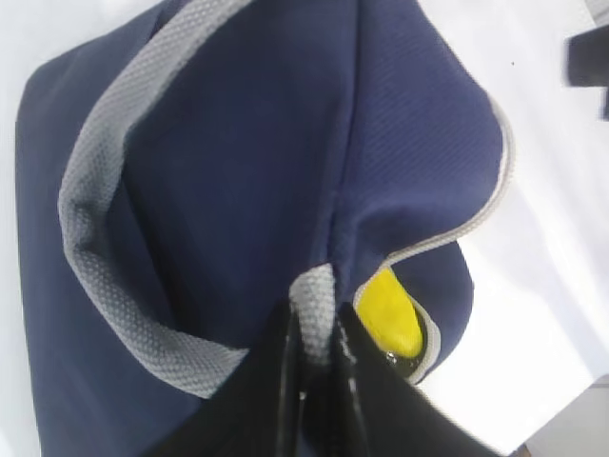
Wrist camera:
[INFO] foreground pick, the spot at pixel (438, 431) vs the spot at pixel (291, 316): the spot at pixel (438, 431)
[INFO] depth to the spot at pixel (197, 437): 65 mm
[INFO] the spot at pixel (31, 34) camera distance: 336 mm
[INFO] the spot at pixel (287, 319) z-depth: 105 mm
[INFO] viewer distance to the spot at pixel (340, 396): 82 mm
